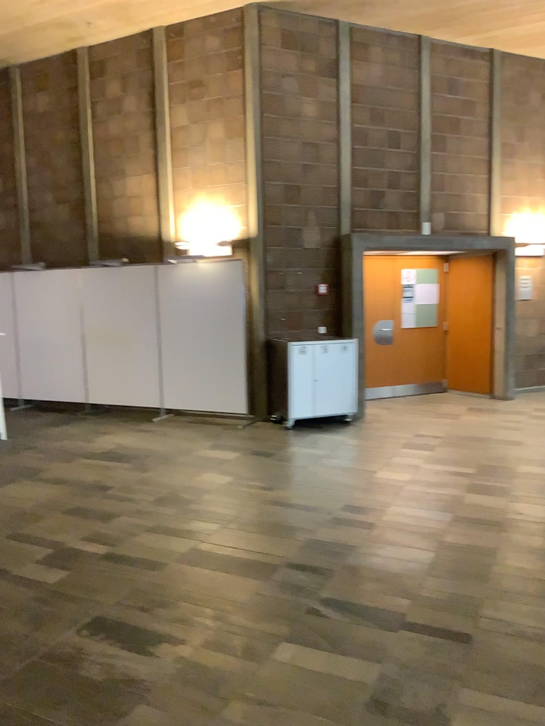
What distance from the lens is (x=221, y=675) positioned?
7.92ft

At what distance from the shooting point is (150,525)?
13.2 ft

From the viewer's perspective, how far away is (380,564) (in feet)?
11.1

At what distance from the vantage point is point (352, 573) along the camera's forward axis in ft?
10.7

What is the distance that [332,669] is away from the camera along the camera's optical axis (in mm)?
2439

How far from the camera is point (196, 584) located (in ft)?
10.4

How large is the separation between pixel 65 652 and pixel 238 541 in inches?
51.7

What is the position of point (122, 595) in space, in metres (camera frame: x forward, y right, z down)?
(3.08, -0.77, 1.19)

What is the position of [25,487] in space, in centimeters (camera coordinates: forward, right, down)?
(490, -200, 102)

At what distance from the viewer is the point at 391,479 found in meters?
4.88

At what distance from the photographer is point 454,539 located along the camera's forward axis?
3684 millimetres

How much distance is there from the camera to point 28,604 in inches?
119

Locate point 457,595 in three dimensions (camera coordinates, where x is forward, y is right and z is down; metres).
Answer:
(3.00, 0.91, 1.16)

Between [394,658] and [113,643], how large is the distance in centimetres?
121

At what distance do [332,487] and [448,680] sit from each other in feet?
7.86
